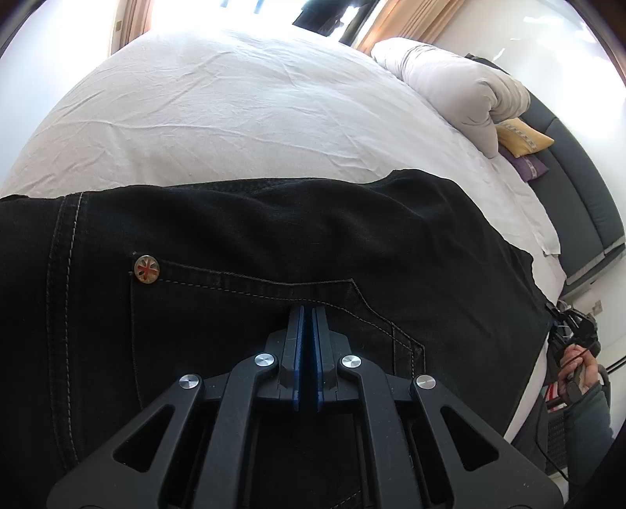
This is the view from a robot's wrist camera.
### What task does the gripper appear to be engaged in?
It appears to be handling or folding a garment laid on a bed.

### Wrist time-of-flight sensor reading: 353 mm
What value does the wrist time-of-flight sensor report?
353 mm.

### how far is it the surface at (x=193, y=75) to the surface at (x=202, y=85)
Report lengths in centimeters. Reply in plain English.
~3.5 centimetres

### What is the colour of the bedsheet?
White.

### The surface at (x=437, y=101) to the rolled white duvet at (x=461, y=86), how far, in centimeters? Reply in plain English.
My estimate is 16.3 centimetres.

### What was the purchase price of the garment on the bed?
The purchase price of the garment cannot be determined from the photo.

